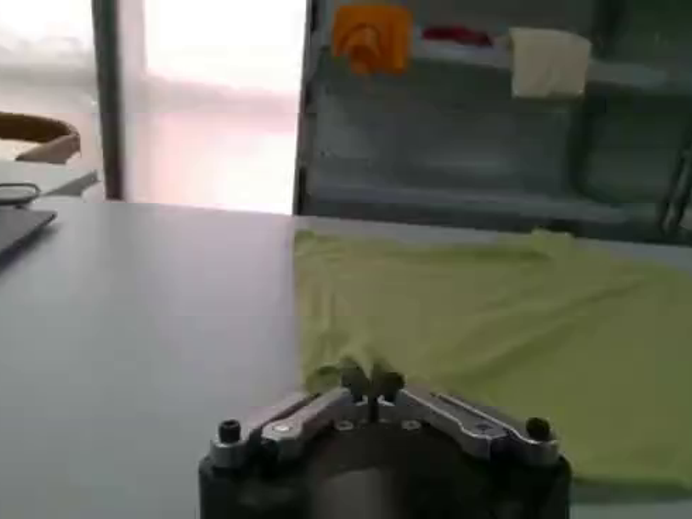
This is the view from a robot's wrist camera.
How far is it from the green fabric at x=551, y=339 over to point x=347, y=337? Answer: 0.174 meters
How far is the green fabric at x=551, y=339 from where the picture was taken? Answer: 0.389 meters
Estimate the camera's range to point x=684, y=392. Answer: 0.333 meters
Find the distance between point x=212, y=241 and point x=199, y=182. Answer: 1.319 meters
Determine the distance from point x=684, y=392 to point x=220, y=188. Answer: 1.644 meters
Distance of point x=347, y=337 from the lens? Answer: 0.356 meters
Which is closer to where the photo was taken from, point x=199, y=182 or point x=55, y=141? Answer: point x=55, y=141
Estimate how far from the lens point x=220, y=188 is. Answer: 1.765 meters
